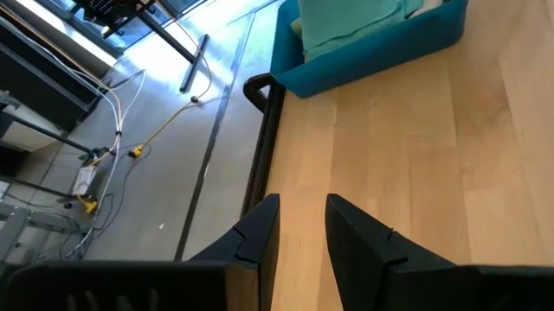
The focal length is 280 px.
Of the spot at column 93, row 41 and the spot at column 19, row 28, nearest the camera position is the spot at column 19, row 28.
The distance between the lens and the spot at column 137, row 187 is 2.31 meters.
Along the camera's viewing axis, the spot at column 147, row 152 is 2.48 meters out.
